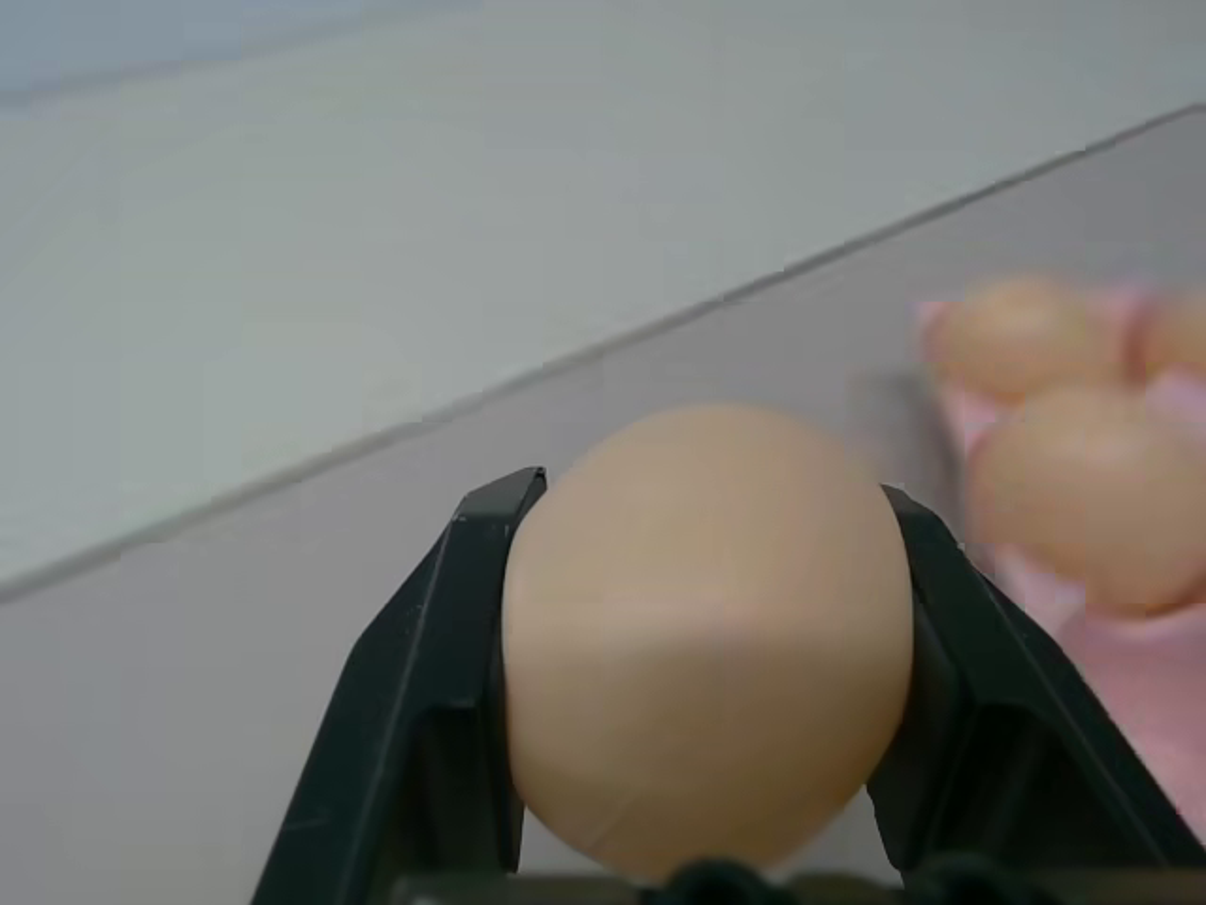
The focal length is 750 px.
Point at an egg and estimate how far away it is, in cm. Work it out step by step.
Pixel: (709, 598)
Edges: (504, 642), (911, 642)
Apparent size = 911 - 504 = 407 px
Actual size ≈ 3.6 cm
Depth = focal length * actual size / apparent size = 750 * 3.6 / 407 = 6.6 cm
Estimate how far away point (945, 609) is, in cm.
6.8
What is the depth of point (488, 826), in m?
0.063
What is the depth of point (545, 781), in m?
0.065
